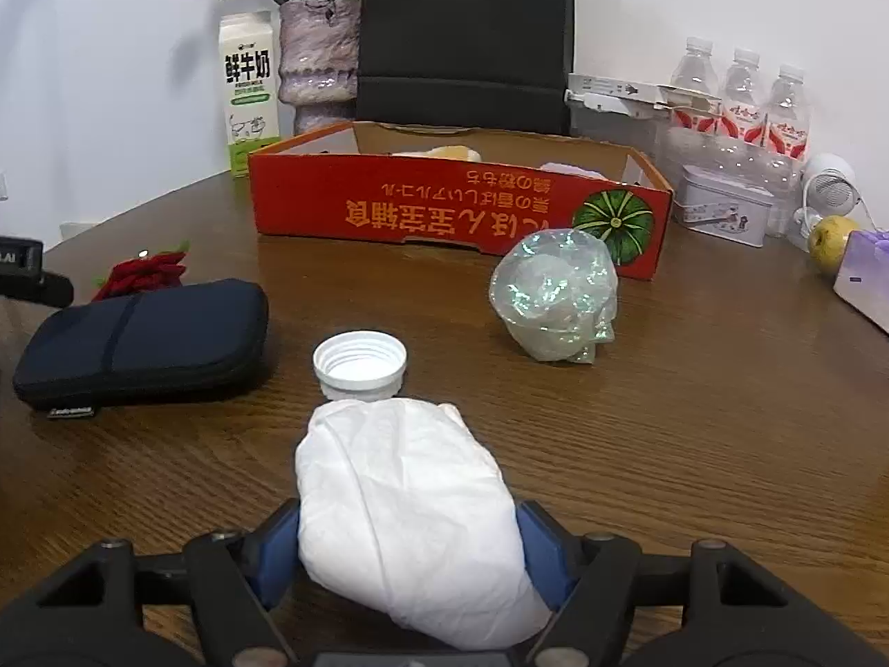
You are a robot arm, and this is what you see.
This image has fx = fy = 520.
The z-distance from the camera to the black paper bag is 47.3 centimetres.
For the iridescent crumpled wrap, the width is 6.3 centimetres.
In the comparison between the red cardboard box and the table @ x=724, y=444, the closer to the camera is the table.
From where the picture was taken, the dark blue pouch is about 21.5 centimetres away.
